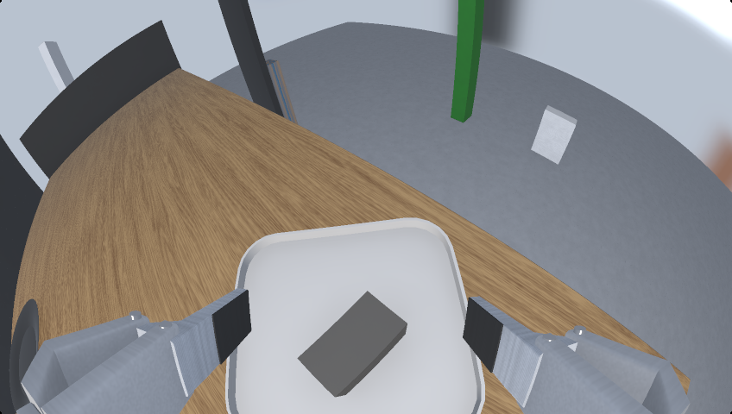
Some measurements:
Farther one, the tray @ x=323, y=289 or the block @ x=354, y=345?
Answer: In terms of distance to the camera, between the tray @ x=323, y=289 and the block @ x=354, y=345 the larger belongs to the tray.
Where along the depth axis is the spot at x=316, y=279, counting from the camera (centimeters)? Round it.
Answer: In this image, the depth of the spot at x=316, y=279 is roughly 21 cm.
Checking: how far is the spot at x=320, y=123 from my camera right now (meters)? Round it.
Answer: The z-distance from the camera to the spot at x=320, y=123 is 2.04 m.
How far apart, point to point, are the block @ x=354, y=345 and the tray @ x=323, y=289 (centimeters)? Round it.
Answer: The direct distance between the block @ x=354, y=345 and the tray @ x=323, y=289 works out to 7 cm.
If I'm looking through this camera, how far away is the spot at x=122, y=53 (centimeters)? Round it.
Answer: The depth of the spot at x=122, y=53 is 67 cm.
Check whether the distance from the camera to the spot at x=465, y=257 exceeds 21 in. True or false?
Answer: false
